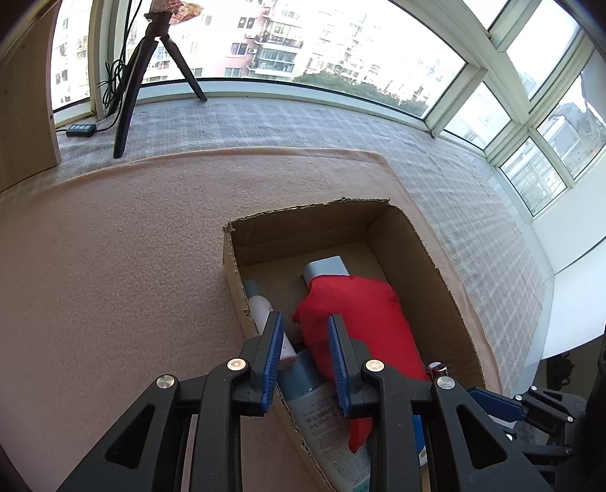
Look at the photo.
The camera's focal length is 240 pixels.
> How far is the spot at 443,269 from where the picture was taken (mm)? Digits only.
300
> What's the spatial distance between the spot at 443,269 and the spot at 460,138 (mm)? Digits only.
878
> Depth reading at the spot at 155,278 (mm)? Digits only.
174
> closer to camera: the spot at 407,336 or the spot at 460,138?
spot at 407,336
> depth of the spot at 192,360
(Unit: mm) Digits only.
152
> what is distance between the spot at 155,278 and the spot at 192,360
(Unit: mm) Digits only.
75
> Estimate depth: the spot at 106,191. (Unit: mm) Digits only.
194
